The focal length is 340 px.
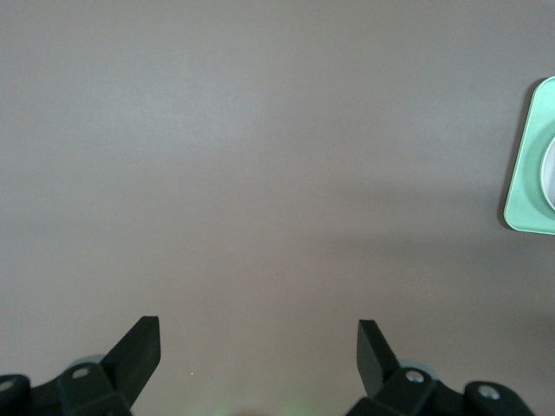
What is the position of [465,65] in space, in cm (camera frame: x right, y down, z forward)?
(31.1, -24.6, 56.0)

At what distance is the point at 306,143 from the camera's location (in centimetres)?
59.2

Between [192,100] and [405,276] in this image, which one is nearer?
[192,100]

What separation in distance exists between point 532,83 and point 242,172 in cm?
51.5

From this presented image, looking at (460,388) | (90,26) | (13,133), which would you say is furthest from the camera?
(460,388)

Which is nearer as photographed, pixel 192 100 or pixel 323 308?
pixel 192 100

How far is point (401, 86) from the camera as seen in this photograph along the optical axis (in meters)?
0.570

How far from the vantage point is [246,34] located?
56.2 centimetres

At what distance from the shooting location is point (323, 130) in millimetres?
587

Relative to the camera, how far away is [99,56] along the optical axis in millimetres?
576

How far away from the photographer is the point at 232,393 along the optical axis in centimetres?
68.9

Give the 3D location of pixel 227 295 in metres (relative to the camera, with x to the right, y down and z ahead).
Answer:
(-0.102, 0.161, 0.649)

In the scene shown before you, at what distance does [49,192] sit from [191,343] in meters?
0.395

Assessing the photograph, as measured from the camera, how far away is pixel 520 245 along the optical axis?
613 mm

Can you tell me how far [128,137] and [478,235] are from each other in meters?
0.659

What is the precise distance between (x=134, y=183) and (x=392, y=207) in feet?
1.548

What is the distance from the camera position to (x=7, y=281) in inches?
25.92
